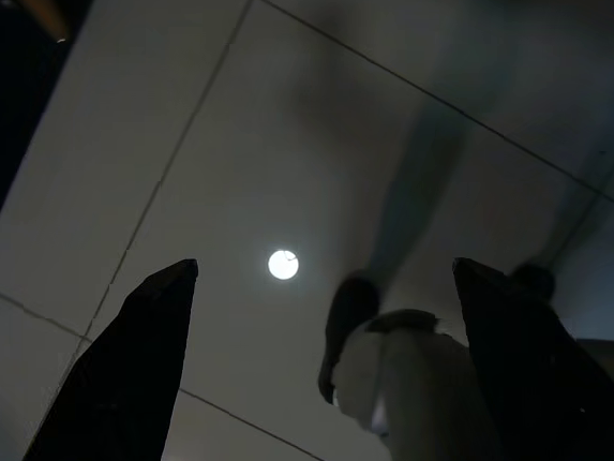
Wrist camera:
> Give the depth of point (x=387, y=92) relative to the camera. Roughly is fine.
23 inches
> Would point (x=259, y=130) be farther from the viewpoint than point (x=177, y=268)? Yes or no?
yes
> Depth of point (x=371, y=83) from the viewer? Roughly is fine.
23 inches
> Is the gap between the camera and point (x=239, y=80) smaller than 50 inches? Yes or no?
yes
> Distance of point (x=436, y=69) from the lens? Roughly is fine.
23 inches
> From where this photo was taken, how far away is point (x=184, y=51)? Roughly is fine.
23 inches
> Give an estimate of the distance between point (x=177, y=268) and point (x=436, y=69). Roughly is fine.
23 inches
